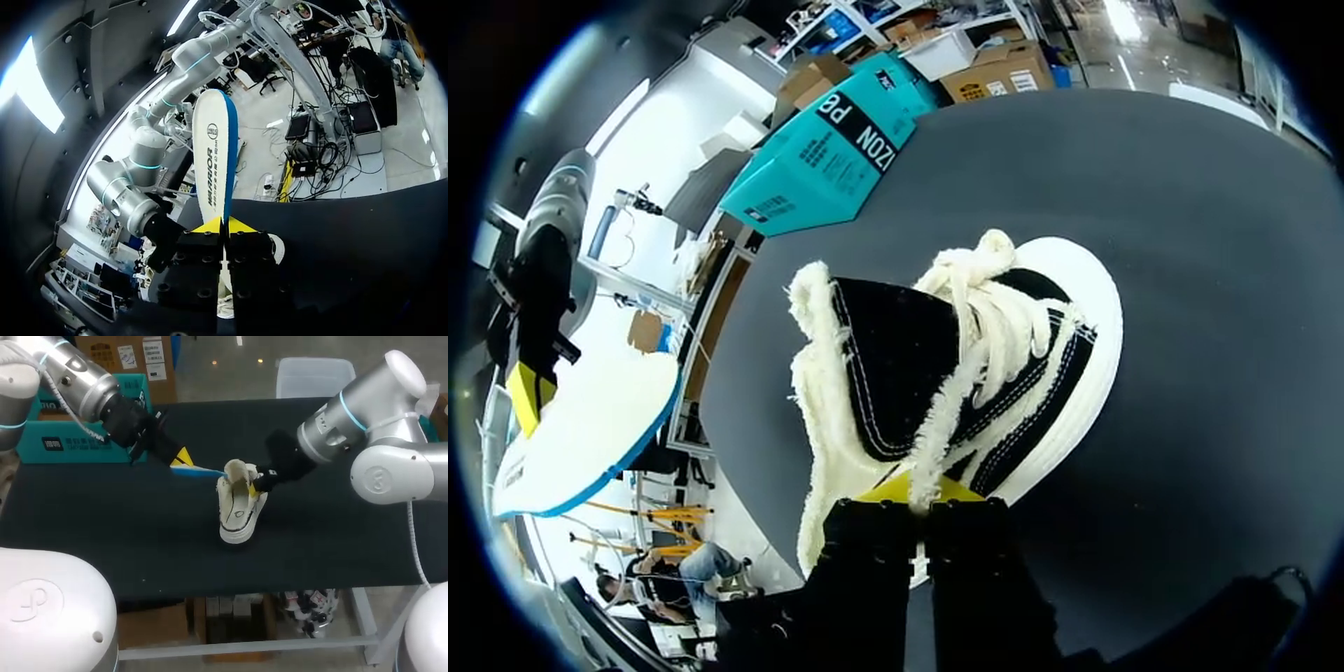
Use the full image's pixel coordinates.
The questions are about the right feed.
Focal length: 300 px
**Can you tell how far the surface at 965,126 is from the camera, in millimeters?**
323 mm.

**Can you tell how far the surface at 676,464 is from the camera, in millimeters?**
1829 mm.

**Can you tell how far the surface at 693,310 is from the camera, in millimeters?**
983 mm.

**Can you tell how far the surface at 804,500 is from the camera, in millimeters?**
257 mm.

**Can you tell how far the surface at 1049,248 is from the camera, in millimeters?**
188 mm.

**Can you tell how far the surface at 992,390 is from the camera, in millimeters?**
158 mm.

